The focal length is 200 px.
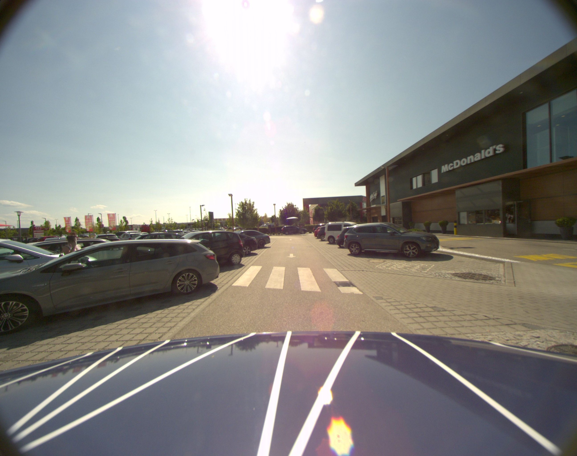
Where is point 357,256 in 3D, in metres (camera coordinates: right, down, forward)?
(3.52, 1.36, 10.51)

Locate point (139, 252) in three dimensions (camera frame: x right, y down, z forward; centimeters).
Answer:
(-340, 51, 457)

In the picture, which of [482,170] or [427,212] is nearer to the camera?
[482,170]

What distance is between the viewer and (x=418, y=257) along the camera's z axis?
30.9ft

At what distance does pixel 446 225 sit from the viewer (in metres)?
18.6

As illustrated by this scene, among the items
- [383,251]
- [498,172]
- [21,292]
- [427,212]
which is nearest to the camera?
[21,292]

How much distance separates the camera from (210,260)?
5553mm

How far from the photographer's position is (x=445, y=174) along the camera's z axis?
63.4 feet

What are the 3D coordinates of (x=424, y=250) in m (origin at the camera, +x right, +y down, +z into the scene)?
(5.62, 0.83, 8.45)

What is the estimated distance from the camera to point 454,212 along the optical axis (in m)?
18.5

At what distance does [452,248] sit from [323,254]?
727 cm

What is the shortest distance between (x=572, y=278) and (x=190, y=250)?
32.7 ft

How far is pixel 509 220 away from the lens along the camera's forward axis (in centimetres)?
1363

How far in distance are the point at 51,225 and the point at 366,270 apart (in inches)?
3245

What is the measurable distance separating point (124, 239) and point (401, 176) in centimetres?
3308

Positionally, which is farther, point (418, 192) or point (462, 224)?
point (418, 192)

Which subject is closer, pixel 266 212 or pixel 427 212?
pixel 427 212

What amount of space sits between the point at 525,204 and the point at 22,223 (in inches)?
1805

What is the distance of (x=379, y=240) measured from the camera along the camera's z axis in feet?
31.7

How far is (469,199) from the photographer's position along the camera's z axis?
50.9 feet

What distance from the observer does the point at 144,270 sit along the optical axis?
14.8 ft

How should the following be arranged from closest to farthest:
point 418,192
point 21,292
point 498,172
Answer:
point 21,292 < point 498,172 < point 418,192

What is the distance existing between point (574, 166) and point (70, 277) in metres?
20.0
